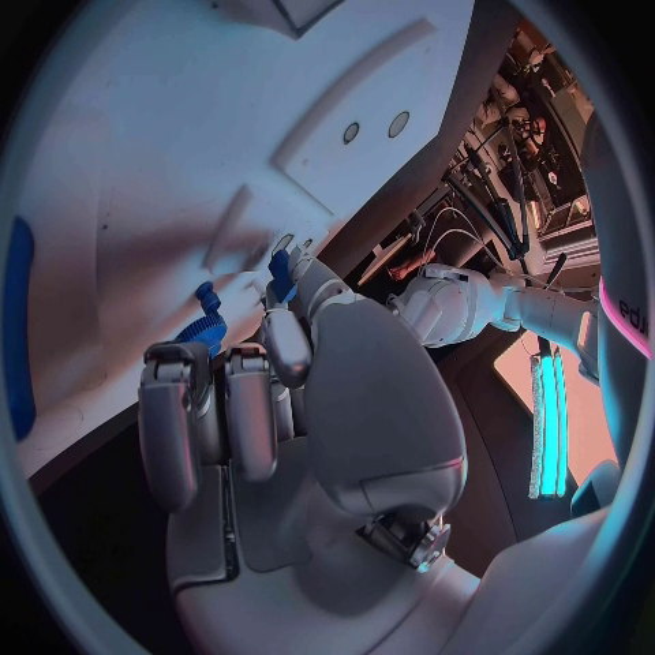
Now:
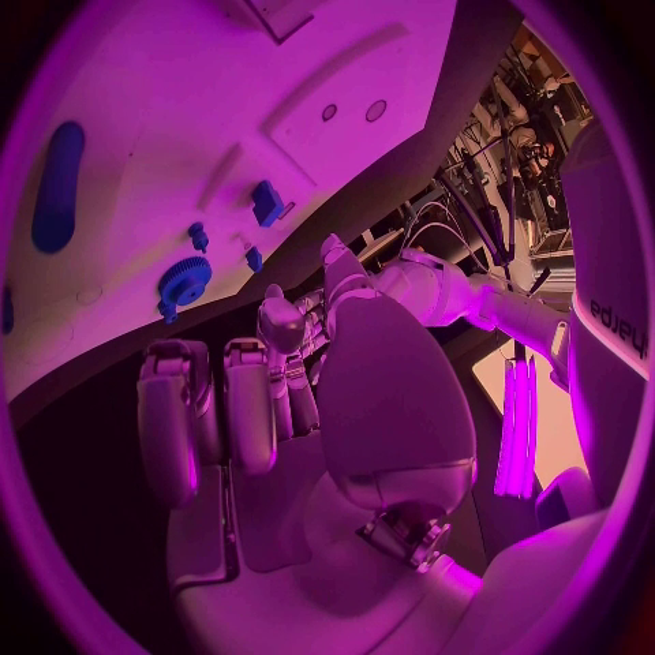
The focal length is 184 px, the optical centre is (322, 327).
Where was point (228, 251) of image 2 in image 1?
[242, 301]
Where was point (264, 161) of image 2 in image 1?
[277, 202]
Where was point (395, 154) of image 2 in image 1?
[409, 167]
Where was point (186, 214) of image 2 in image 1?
[191, 280]
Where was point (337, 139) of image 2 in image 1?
[357, 163]
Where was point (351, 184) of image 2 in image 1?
[366, 206]
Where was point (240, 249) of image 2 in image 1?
[254, 295]
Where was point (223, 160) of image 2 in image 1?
[227, 209]
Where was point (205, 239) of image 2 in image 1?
[216, 302]
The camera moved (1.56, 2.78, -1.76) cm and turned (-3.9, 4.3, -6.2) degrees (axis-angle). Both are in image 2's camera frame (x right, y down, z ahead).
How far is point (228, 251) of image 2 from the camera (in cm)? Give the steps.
Same point in image 1: (242, 301)
Lens distortion: too large to triangulate
Depth ≈ 19.5 cm
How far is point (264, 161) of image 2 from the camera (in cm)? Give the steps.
Same point in image 1: (277, 202)
Lens distortion: too large to triangulate
Depth ≈ 10.9 cm
